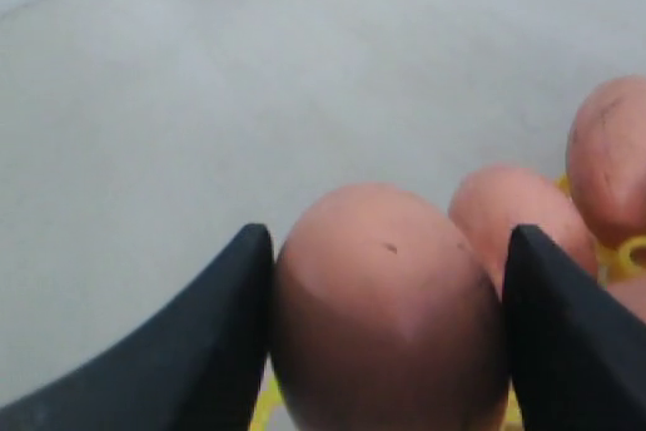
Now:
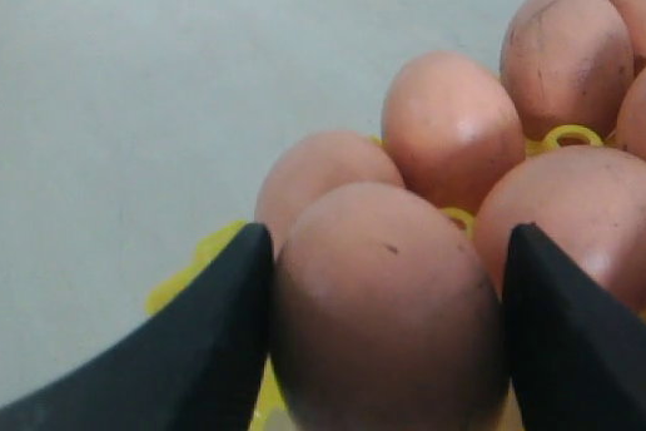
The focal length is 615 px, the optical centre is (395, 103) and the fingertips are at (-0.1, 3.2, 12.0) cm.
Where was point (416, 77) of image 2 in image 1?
[478, 191]
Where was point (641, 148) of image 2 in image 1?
out of view
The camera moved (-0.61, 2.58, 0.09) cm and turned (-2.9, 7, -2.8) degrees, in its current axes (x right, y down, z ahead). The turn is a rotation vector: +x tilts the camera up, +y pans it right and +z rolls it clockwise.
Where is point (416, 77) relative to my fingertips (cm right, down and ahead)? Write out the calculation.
Match in image 1: (478, 191)
Lens distortion: small
With the camera's turn undone = (478, 191) rotated by (2.9, -7, 2.8) degrees = (399, 161)
Parallax in y = 161 - 77 = 84 px
Pixels from centre = 161 - 103 = 58 px
Depth = (focal length * move down - pixels from centre * move ahead) / parallax = (615 * 2.58 - 58 * 0.09) / 84 = (1586.7 - 5.22) / 84 = 1581.48 / 84 = 18.8 cm
Right of the camera = (x - centre x) * depth / focal length = (416 - 395) * 18.8 / 615 = 0.6 cm
Down from the camera = (y - centre y) * depth / focal length = (77 - 103) * 18.8 / 615 = -0.8 cm
From the fingertips = (right, down, depth) - fingertips = (0.6, -0.8, 18.8) - (-0.1, 3.2, 12.0) = (0.7, -4.0, 6.8) cm
Is that point where the fingertips would close? no
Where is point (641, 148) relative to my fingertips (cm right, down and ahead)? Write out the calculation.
Match in image 1: out of view, so can't triangulate
Depth: about 17.1 cm
Right of the camera = (x - centre x) * depth / focal length = (641 - 395) * 17.1 / 615 = 6.8 cm
Down from the camera = (y - centre y) * depth / focal length = (148 - 103) * 17.1 / 615 = 1.3 cm
From the fingertips = (right, down, depth) - fingertips = (6.8, 1.3, 17.1) - (-0.1, 3.2, 12.0) = (6.9, -1.9, 5.1) cm
Is that point where the fingertips would close? no
